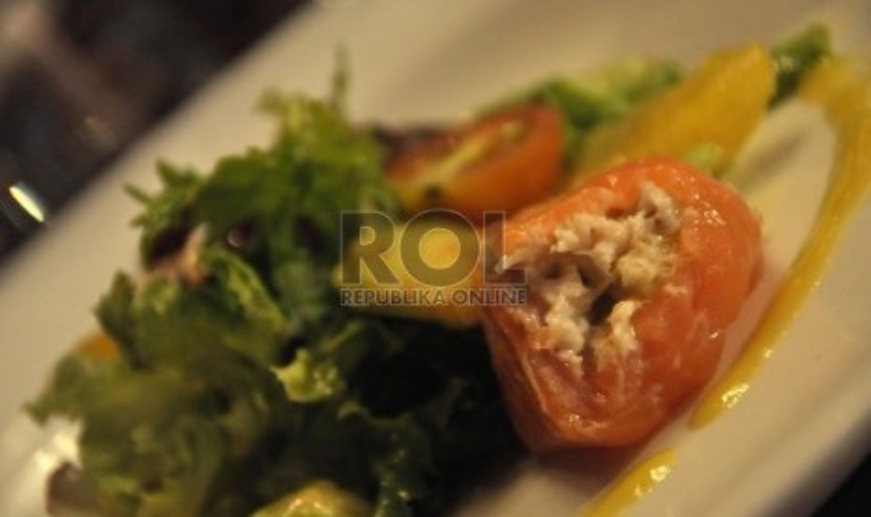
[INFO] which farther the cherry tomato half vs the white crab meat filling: the cherry tomato half
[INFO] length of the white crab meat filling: 26 mm
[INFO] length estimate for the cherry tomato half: 31 mm
